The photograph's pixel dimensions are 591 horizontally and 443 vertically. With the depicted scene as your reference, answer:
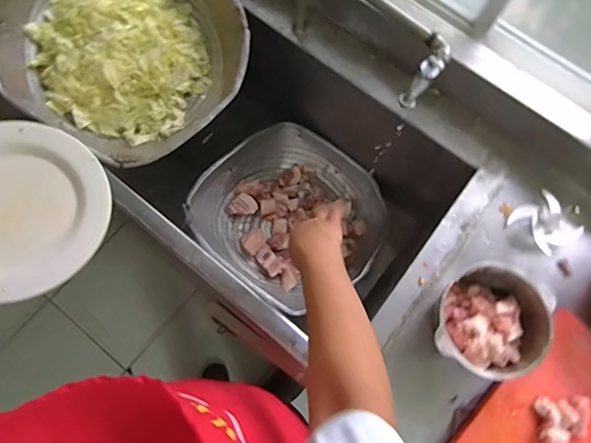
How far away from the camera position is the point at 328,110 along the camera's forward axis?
115.3 centimetres

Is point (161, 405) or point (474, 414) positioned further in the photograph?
point (474, 414)

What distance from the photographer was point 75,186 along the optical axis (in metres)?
0.582

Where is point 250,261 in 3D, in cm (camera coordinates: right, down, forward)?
(-11.9, 10.6, 112.7)

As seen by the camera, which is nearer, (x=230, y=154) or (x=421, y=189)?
(x=230, y=154)

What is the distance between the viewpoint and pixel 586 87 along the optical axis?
80.4 cm

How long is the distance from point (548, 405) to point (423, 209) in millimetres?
617

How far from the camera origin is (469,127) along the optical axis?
2.802 ft

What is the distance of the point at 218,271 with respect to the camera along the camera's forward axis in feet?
2.535

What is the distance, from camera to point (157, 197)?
1.209 metres

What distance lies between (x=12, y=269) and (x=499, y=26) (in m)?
0.915

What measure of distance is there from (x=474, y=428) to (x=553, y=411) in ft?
0.415

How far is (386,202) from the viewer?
4.133 feet

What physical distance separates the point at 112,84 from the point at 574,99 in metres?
0.910

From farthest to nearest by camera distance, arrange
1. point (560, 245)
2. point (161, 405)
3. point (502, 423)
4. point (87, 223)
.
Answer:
point (560, 245) > point (502, 423) > point (87, 223) > point (161, 405)

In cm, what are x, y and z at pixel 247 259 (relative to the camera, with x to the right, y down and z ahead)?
(-12.8, 9.9, 113.0)

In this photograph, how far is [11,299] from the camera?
1.719ft

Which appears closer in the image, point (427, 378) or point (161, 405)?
point (161, 405)

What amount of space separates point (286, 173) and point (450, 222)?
53.4cm

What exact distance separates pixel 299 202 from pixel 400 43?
485mm

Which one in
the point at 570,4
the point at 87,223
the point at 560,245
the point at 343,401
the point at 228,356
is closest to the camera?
the point at 343,401

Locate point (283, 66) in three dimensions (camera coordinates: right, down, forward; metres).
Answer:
(-0.032, -0.401, 1.103)

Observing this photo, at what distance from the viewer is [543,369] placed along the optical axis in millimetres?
700
